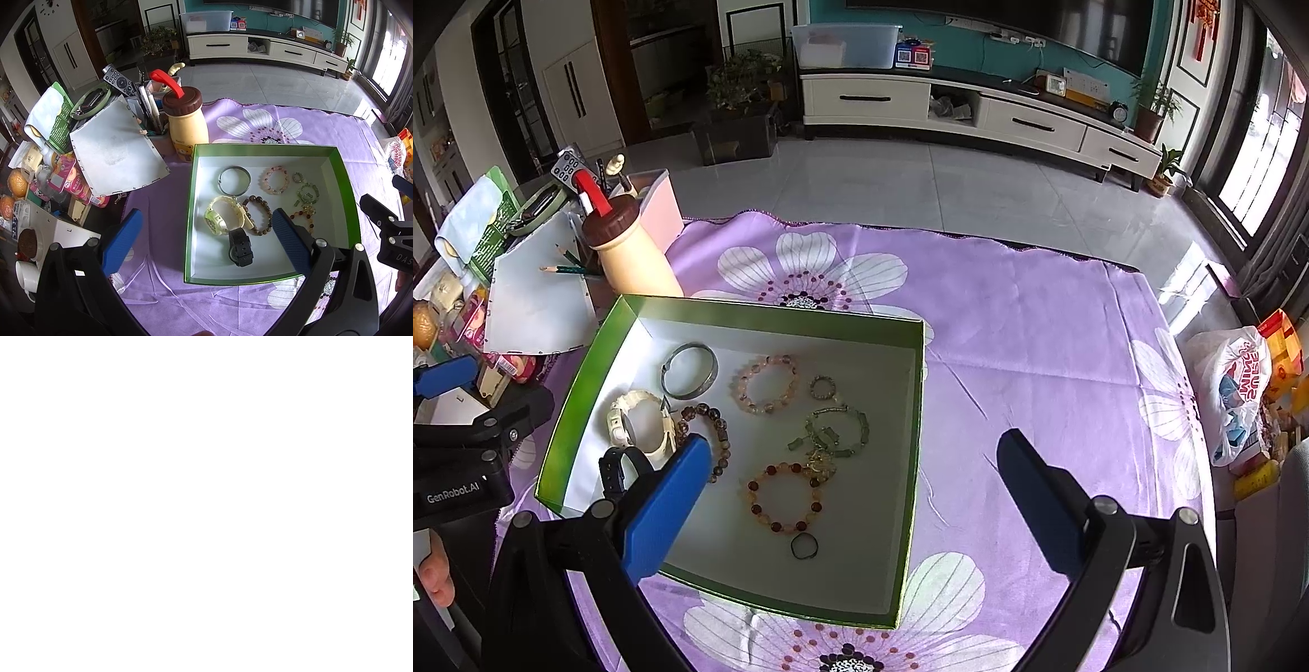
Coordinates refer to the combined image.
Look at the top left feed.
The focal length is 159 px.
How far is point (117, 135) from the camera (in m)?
0.272
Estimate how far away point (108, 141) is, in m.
0.265
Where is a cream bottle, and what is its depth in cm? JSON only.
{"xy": [187, 124], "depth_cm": 24.1}
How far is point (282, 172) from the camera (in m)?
0.288
